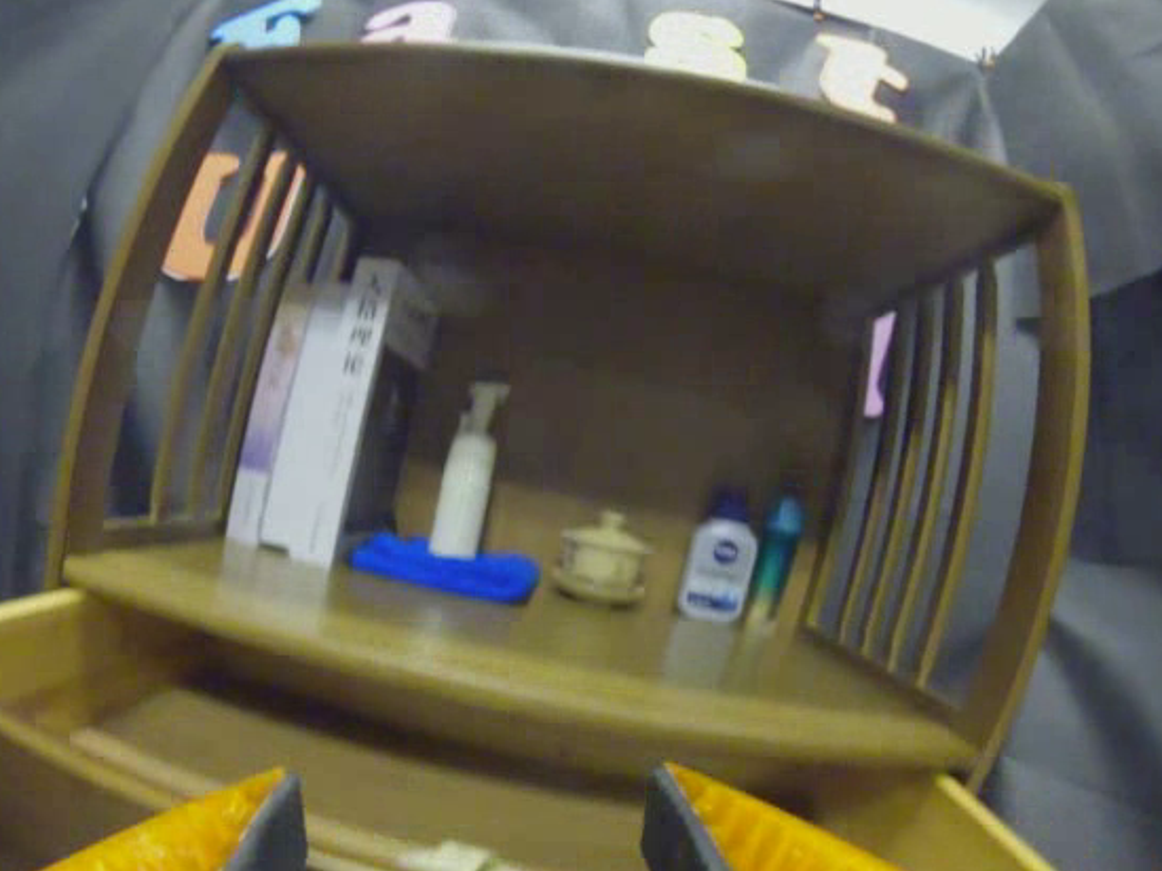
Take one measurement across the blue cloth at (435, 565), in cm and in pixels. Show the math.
Actual size ~ 14.3 cm
Edges: (354, 552), (535, 583)
Size in pixels = sqrt((535 - 354)**2 + (583 - 552)**2) = 184 px
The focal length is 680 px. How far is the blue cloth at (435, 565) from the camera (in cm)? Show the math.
Depth = focal length * actual size / size in pixels = 680 * 14.3 / 184 = 52.8 cm
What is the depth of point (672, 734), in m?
0.29
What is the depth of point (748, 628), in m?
0.59
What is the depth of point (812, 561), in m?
0.63
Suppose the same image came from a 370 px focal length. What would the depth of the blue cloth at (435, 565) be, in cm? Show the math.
Depth = focal length * actual size / size in pixels = 370 * 14.3 / 184 = 28.8 cm
